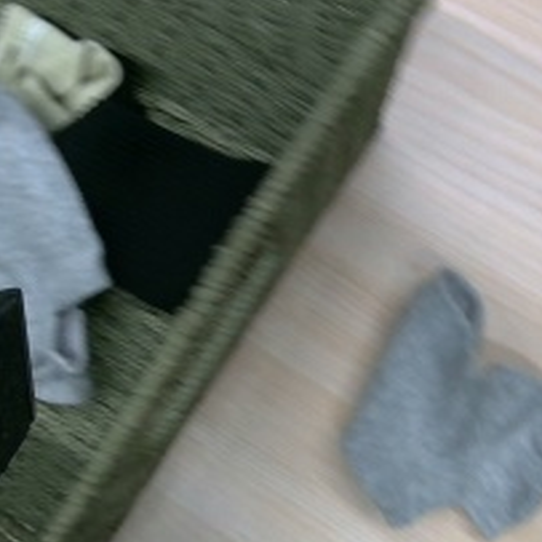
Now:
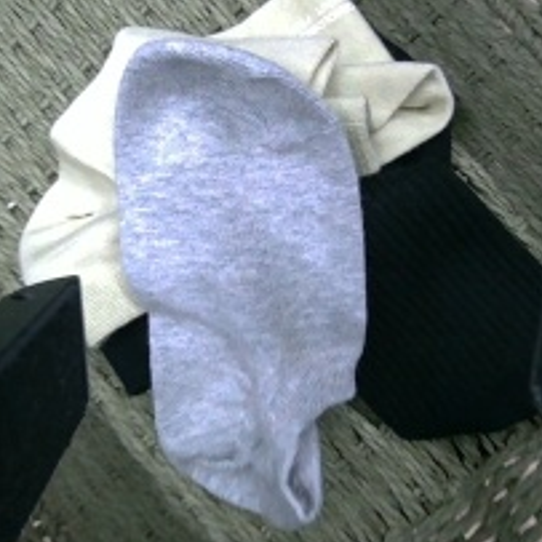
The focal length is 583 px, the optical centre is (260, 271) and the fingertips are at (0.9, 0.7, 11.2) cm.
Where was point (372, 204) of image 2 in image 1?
[67, 143]
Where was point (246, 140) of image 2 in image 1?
out of view
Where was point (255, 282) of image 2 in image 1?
out of view
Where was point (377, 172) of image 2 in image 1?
[73, 124]
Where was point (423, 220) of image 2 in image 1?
[112, 147]
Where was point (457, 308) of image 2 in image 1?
[159, 198]
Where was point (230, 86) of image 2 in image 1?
out of view
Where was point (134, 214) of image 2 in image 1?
out of view
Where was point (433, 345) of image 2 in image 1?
[153, 230]
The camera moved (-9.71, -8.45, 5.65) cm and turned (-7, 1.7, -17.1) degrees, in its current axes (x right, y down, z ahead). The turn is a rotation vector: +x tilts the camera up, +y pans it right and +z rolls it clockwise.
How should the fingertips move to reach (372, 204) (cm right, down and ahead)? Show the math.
In image 1: (67, 143)
Lens distortion: small
Corrected for the turn = (67, 143) rotated by (7, -1.7, 17.1) degrees = (99, 8)
Shift in x = 99 - 372 = -273 px
Pixels from centre = 99 - 260 = -161 px
Depth = (focal length · move right - pixels from centre · move ahead) / shift = (583 · (-9.71) - (-161) · 5.65) / (-273) = (-5660.93 - (-909.65)) / (-273) = -4751.28 / (-273) = 17.4 cm
Right of the camera = (x - centre x) · depth / focal length = (372 - 260) · 17.4 / 583 = 3.3 cm
Down from the camera = (y - centre y) · depth / focal length = (204 - 271) · 17.4 / 583 = -2.0 cm
From the fingertips = (right, down, depth) - fingertips = (3.3, -2.0, 17.4) - (0.9, 0.7, 11.2) = (2.4, -2.7, 6.2) cm
Between the fingers? no
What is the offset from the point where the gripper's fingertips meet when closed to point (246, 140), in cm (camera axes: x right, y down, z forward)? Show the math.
In image 1: out of view, so can't triangulate
Estimated depth ≈ 16.7 cm
Right of the camera = (x - centre x) · depth / focal length = (246 - 260) · 16.7 / 583 = -0.4 cm
Down from the camera = (y - centre y) · depth / focal length = (140 - 271) · 16.7 / 583 = -3.8 cm
From the fingertips = (right, down, depth) - fingertips = (-0.4, -3.8, 16.7) - (0.9, 0.7, 11.2) = (-1.3, -4.5, 5.5) cm
Between the fingers? no
